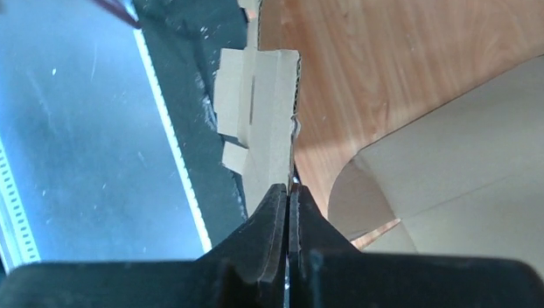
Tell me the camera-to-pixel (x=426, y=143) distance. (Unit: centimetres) 26.2
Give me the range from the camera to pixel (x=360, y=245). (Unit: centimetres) 30.4
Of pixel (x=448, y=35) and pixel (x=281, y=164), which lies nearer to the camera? pixel (x=281, y=164)
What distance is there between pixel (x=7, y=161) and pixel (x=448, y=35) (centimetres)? 61.5
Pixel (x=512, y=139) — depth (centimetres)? 23.4
